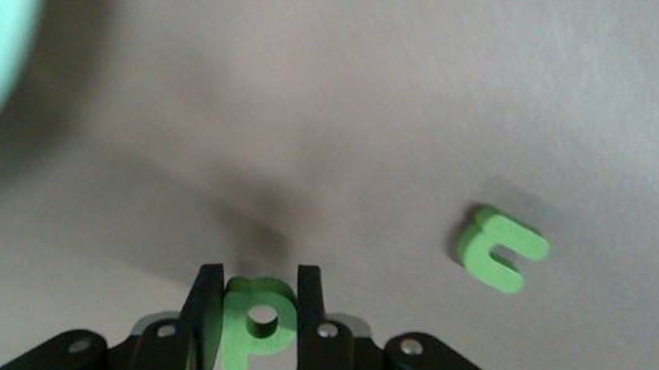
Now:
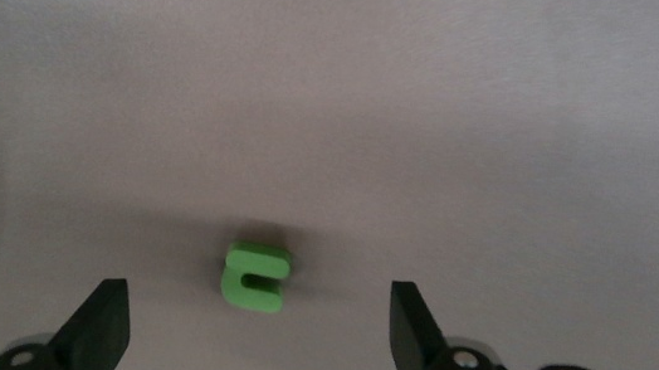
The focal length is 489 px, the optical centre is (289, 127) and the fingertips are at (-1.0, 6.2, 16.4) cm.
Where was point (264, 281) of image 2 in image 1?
[510, 256]
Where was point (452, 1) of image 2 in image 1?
out of view
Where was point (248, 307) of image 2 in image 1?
[485, 282]
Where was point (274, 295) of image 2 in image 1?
[516, 273]
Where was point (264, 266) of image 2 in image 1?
[523, 240]
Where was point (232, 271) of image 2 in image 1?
[485, 239]
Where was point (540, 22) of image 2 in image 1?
out of view
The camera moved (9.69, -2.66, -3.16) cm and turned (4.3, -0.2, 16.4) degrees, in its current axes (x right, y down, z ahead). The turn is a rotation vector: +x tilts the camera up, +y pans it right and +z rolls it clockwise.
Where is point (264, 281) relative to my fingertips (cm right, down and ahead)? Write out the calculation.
In image 1: (510, 256)
Lens distortion: small
Without the rotation = (510, 256) rotated by (-4.3, 0.2, -16.4) degrees = (549, 226)
Disparity in x = 549 - 264 = 285 px
Pixels from centre = 549 - 289 = 260 px
Depth = (focal length * move right - pixels from centre * move ahead) / disparity = (489 * 9.69 - 260 * (-3.16)) / 285 = (4738.41 - (-821.6)) / 285 = 5560.01 / 285 = 19.5 cm
Right of the camera = (x - centre x) * depth / focal length = (264 - 289) * 19.5 / 489 = -1.0 cm
Down from the camera = (y - centre y) * depth / focal length = (281 - 127) * 19.5 / 489 = 6.1 cm
Offset = (right, down, depth) - fingertips = (-1.0, 6.1, 19.5) - (-1.0, 6.2, 16.4) = (0.0, -0.1, 3.1) cm
Would closing now pinch that exact spot? no
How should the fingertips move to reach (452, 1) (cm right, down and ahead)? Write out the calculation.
In image 1: out of view, so can't triangulate
Depth: about 17.3 cm
Right of the camera = (x - centre x) * depth / focal length = (452 - 289) * 17.3 / 489 = 5.8 cm
Down from the camera = (y - centre y) * depth / focal length = (1 - 127) * 17.3 / 489 = -4.5 cm
Offset = (right, down, depth) - fingertips = (5.8, -4.5, 17.3) - (-1.0, 6.2, 16.4) = (6.8, -10.7, 0.9) cm
Would closing now pinch that exact spot? no
